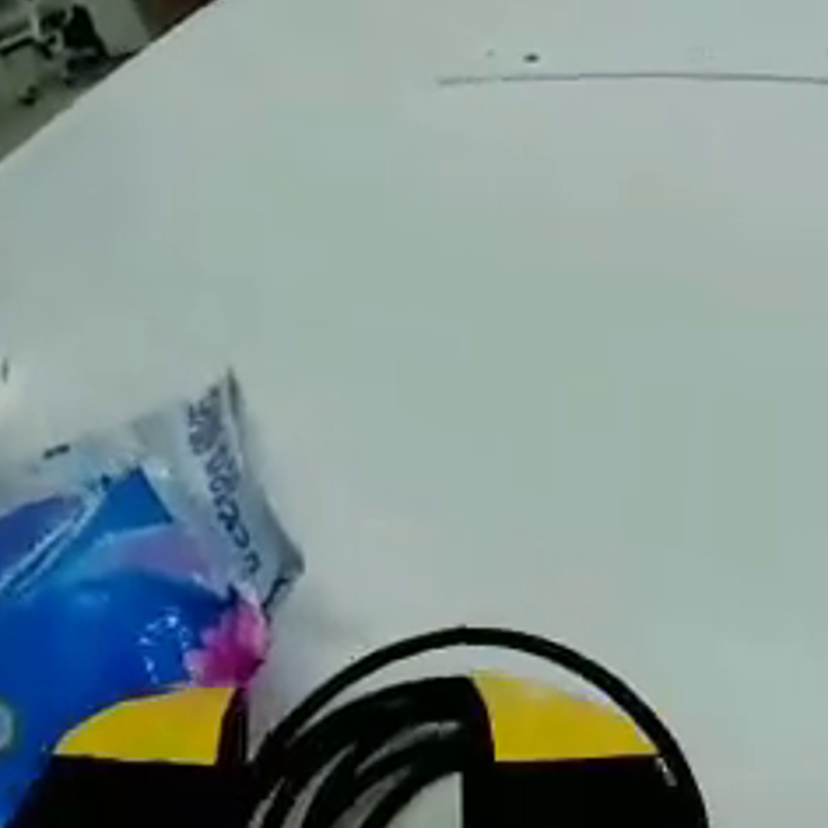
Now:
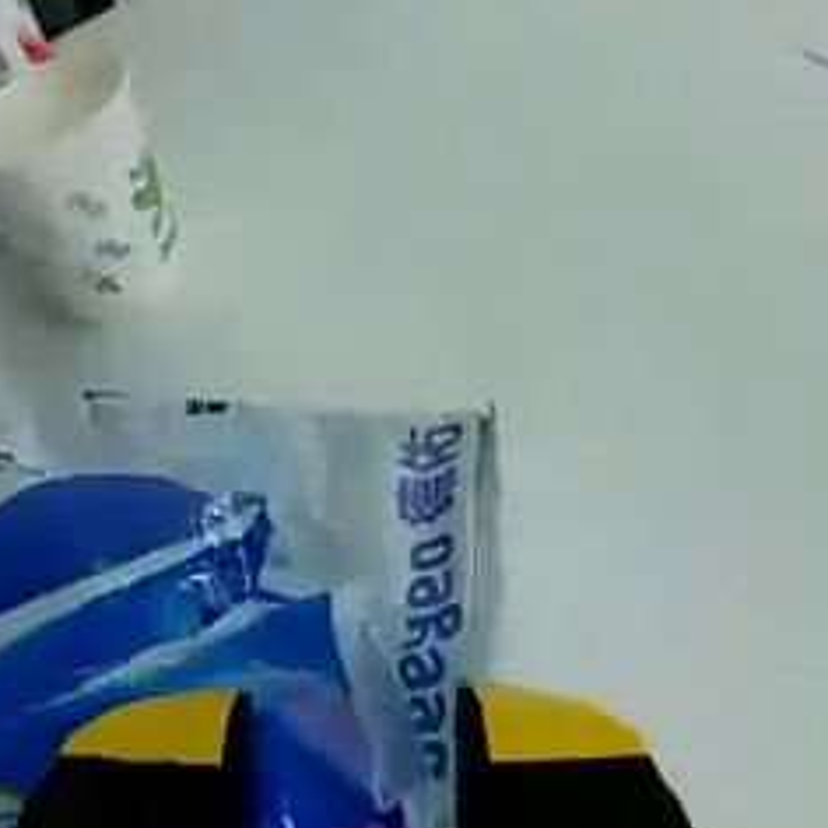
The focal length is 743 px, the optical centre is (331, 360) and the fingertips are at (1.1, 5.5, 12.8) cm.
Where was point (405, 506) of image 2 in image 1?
[195, 446]
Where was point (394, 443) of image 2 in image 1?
[182, 416]
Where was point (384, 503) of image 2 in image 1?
[183, 450]
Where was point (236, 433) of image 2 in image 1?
[81, 455]
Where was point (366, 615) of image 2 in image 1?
[198, 531]
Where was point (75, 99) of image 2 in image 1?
out of view
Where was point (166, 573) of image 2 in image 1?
[60, 544]
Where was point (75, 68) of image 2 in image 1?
out of view
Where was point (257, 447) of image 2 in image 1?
[97, 455]
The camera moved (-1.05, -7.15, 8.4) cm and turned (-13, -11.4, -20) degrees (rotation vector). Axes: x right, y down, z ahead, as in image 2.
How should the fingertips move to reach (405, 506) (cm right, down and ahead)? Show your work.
Same point in image 1: (195, 446)
Lens distortion: small
Corrected for the turn = (195, 446) rotated by (13, 11.4, 20) degrees = (350, 254)
Parallax in y = 254 - 506 = -252 px
Pixels from centre = 254 - 360 = -106 px
Depth = (focal length * move down - pixels from centre * move ahead) / parallax = (743 * (-7.15) - (-106) * 8.4) / (-252) = (-5312.45 - (-890.4)) / (-252) = -4422.05 / (-252) = 17.5 cm
Right of the camera = (x - centre x) * depth / focal length = (405 - 331) * 17.5 / 743 = 1.7 cm
Down from the camera = (y - centre y) * depth / focal length = (506 - 360) * 17.5 / 743 = 3.4 cm
Offset = (right, down, depth) - fingertips = (1.7, 3.4, 17.5) - (1.1, 5.5, 12.8) = (0.6, -2.1, 4.7) cm
Between the fingers? no
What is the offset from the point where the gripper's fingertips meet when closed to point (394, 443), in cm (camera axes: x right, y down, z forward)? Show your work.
Same point in image 1: (182, 416)
Lens distortion: small
Corrected for the turn = (182, 416) rotated by (13, 11.4, 20) degrees = (348, 221)
Parallax in y = 221 - 443 = -222 px
Pixels from centre = 221 - 360 = -139 px
Depth = (focal length * move down - pixels from centre * move ahead) / parallax = (743 * (-7.15) - (-139) * 8.4) / (-222) = (-5312.45 - (-1167.6)) / (-222) = -4144.85 / (-222) = 18.7 cm
Right of the camera = (x - centre x) * depth / focal length = (394 - 331) * 18.7 / 743 = 1.6 cm
Down from the camera = (y - centre y) * depth / focal length = (443 - 360) * 18.7 / 743 = 2.1 cm
Offset = (right, down, depth) - fingertips = (1.6, 2.1, 18.7) - (1.1, 5.5, 12.8) = (0.5, -3.4, 5.9) cm
Between the fingers? no
